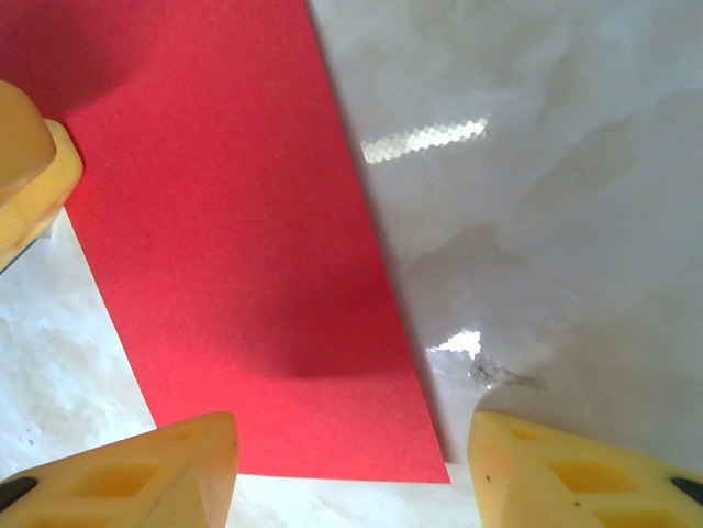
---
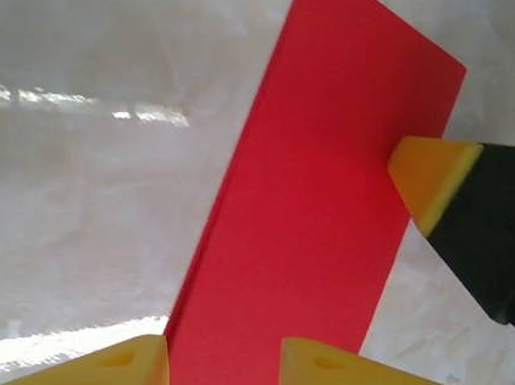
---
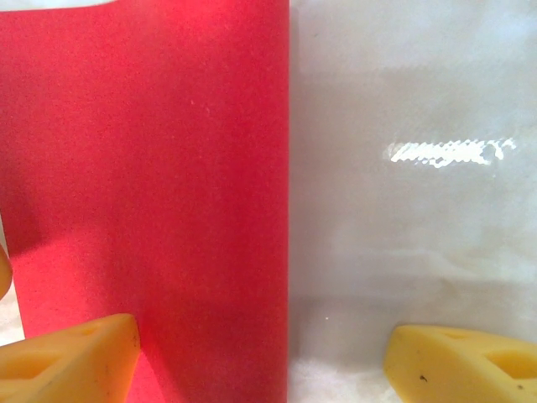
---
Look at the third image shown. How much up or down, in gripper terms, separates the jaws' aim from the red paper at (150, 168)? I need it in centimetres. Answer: The up/down move of the end effector in its own frame that lines it up with the red paper at (150, 168) is 4.8cm up.
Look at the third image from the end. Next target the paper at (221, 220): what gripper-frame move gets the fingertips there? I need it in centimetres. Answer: Reaching the paper at (221, 220) means the fingers travel 3.0cm left, 4.0cm up and 2.4cm forward.
